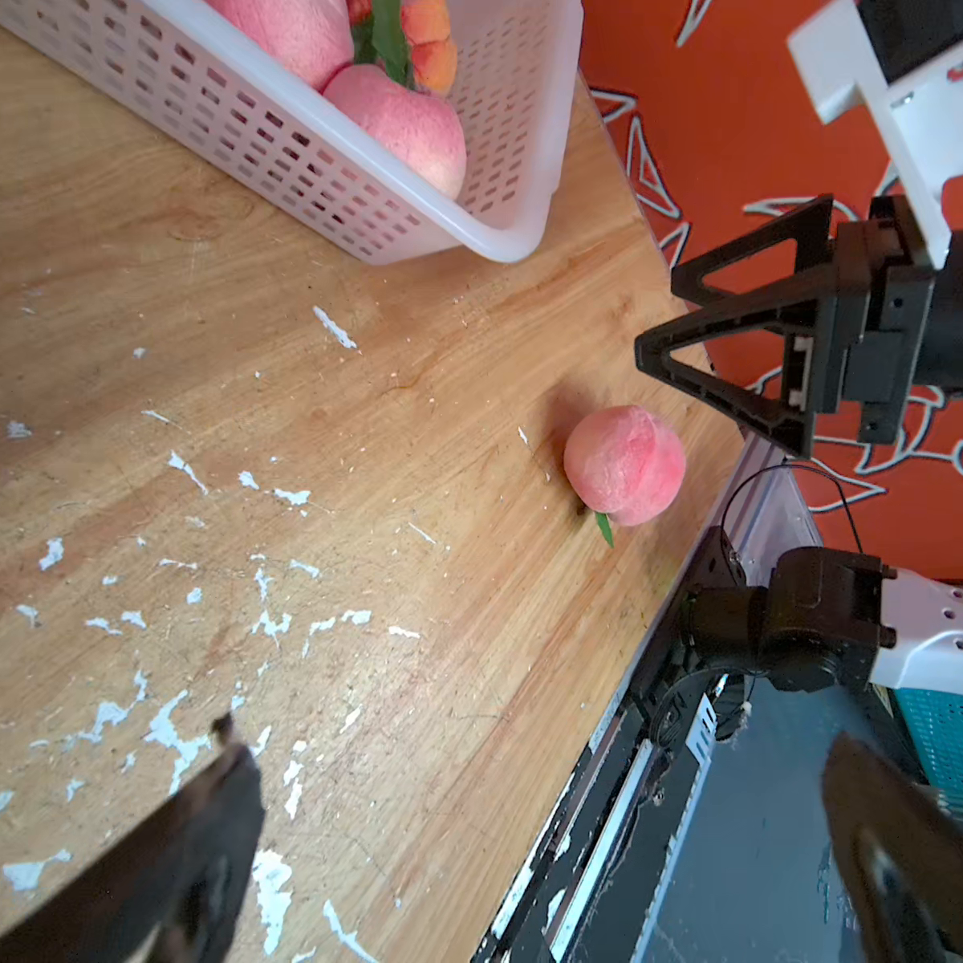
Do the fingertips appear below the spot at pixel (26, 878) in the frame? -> no
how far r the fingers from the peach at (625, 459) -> ~26.7 cm
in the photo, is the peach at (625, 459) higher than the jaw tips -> yes
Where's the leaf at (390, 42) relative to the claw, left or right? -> left
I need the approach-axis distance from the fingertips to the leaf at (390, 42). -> ~25.1 cm
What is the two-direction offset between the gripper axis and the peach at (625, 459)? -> right: 6.6 cm; down: 6.5 cm
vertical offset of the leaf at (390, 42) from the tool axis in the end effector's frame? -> up: 14.1 cm
